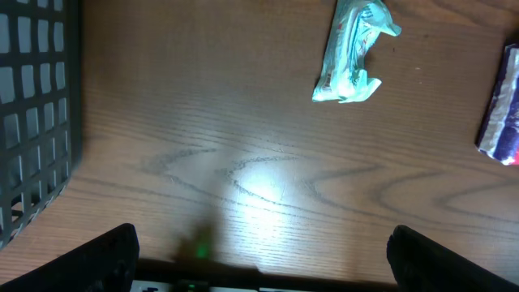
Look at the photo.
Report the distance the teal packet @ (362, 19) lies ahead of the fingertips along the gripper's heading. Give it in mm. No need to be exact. 204 mm
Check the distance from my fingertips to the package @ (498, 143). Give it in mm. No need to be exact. 352 mm
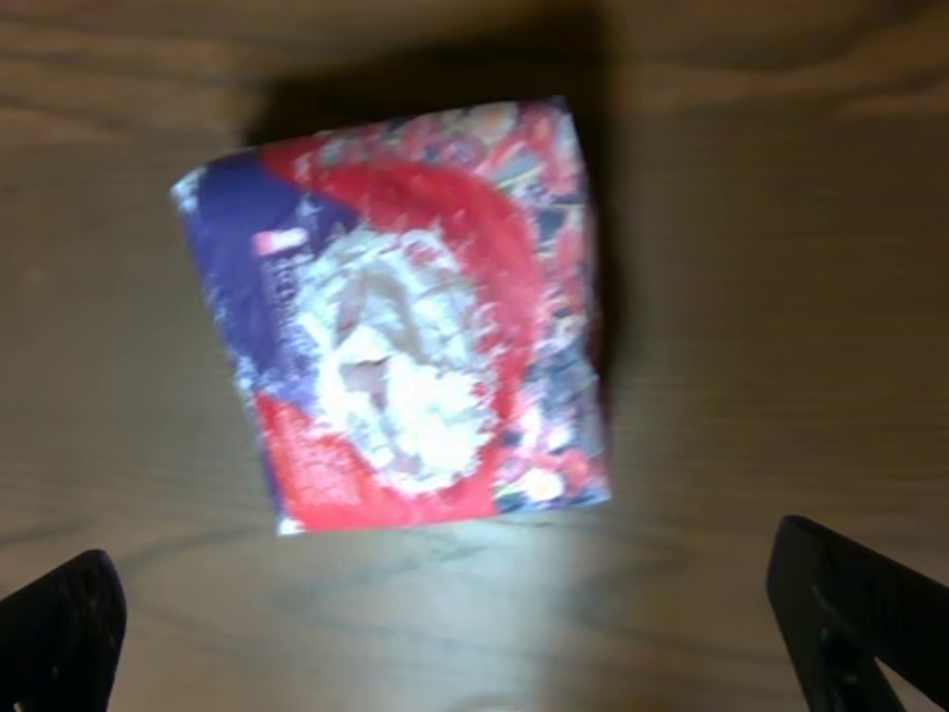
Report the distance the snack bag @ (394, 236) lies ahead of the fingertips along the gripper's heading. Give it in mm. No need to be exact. 101 mm
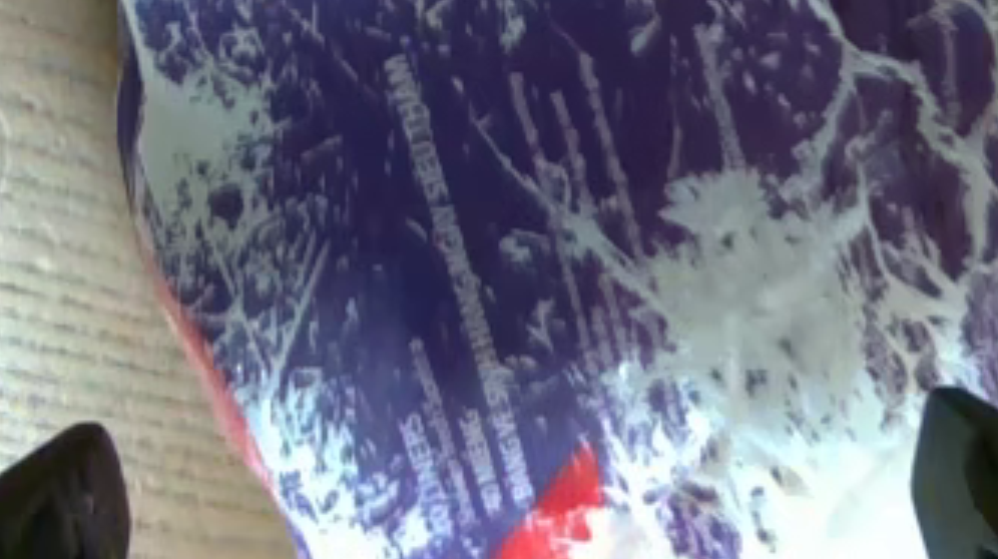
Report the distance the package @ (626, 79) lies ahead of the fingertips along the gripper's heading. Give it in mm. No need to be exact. 19 mm
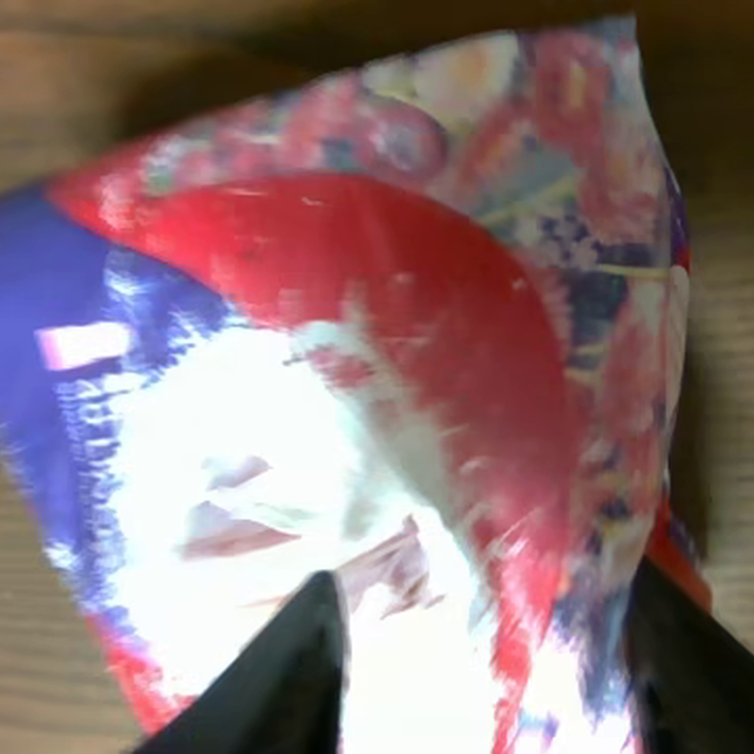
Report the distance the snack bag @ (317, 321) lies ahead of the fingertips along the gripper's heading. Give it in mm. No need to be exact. 8 mm
